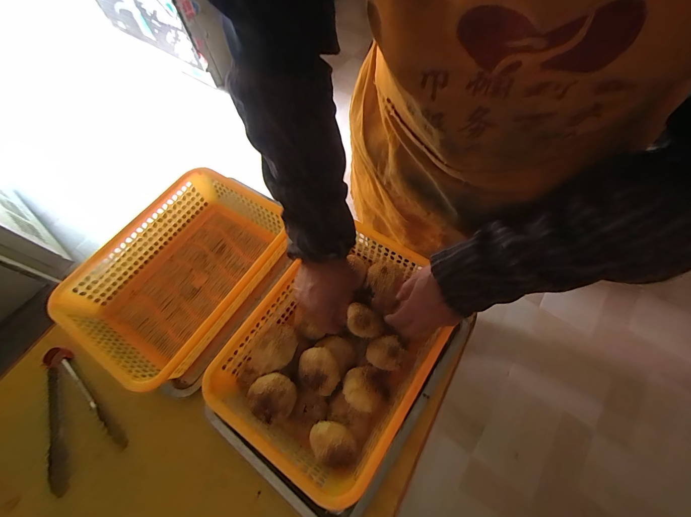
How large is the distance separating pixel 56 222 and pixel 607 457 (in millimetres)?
2678

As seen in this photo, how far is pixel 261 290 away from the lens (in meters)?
0.590

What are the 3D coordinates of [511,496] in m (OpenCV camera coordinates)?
(0.561, 0.806, 1.045)

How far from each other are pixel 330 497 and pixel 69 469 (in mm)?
408

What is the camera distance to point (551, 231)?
0.291m

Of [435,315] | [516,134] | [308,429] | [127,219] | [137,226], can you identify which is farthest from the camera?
[127,219]

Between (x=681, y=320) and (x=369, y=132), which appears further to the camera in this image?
(x=681, y=320)

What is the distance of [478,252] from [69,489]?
0.663 metres

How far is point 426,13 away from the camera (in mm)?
176

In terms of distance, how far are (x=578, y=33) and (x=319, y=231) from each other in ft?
0.917

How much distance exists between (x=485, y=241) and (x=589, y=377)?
1157 millimetres

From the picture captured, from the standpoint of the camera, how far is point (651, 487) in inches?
41.34

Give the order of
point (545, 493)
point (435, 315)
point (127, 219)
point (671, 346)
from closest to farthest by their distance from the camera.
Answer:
point (435, 315) → point (545, 493) → point (671, 346) → point (127, 219)

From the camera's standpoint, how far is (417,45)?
206 millimetres

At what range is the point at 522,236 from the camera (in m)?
0.311

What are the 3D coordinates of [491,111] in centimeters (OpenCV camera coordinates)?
(11.9, -12.0, 25.1)

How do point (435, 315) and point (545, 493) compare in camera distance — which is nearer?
point (435, 315)

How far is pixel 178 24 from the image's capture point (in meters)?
1.576

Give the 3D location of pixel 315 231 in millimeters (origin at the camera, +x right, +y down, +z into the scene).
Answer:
(-37, -34, 378)

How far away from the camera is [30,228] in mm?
1375

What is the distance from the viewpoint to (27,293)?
1.293 metres

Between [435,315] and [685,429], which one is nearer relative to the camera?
[435,315]

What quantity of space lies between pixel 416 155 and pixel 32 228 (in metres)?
1.809
